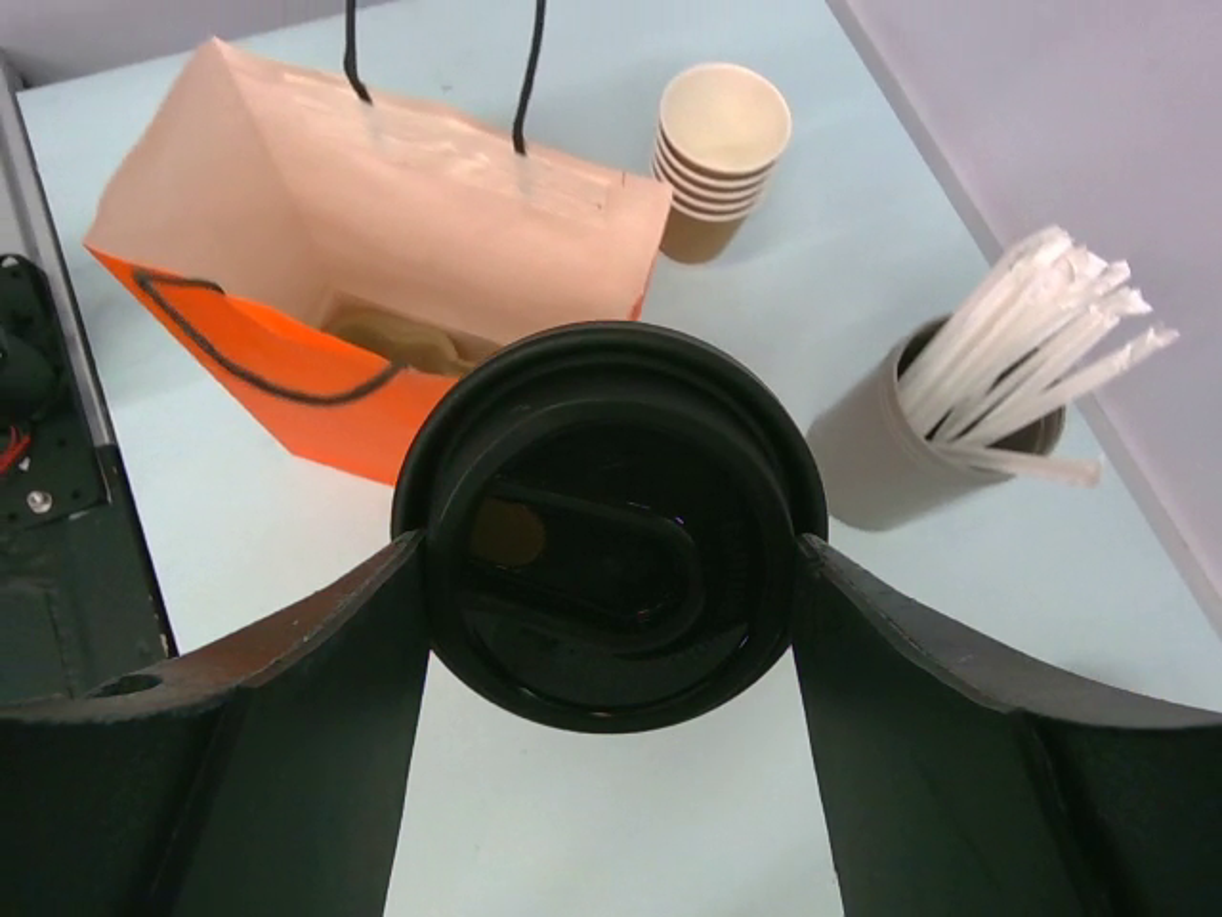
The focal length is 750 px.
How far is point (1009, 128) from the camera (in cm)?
61.4
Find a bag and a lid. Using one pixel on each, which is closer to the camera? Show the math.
Bag: pixel (340, 249), depth ≈ 46.0 cm
Lid: pixel (608, 488), depth ≈ 14.7 cm
Compare the depths: 14.7 < 46.0
Closer: lid
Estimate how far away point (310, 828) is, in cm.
8.7
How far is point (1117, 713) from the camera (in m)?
0.062
